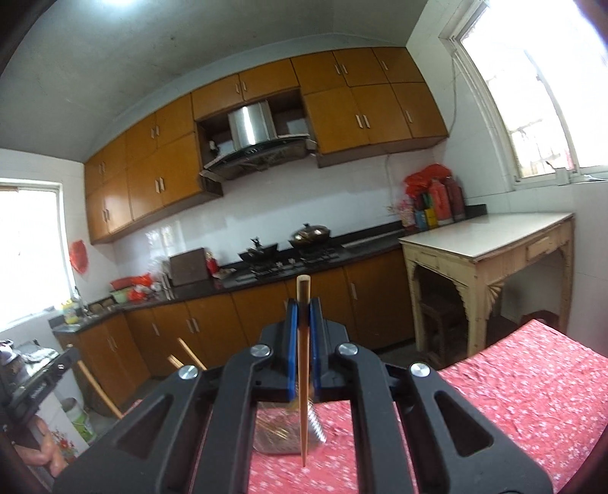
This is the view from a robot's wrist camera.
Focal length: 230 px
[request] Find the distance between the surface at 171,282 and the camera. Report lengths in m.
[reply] about 2.04 m
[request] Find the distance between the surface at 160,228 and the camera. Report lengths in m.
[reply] about 2.08 m
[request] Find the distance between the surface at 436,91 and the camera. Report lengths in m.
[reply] about 1.39 m
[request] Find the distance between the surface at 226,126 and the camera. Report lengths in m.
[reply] about 1.84 m
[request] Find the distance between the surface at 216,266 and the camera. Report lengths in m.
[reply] about 1.97 m
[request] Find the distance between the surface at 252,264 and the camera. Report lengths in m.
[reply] about 1.71 m
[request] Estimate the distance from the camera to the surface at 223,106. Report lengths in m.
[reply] about 1.55 m
